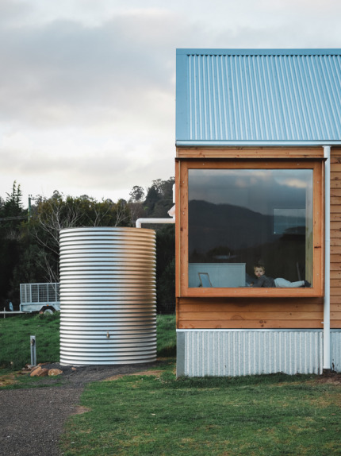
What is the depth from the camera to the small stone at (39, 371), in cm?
992.2
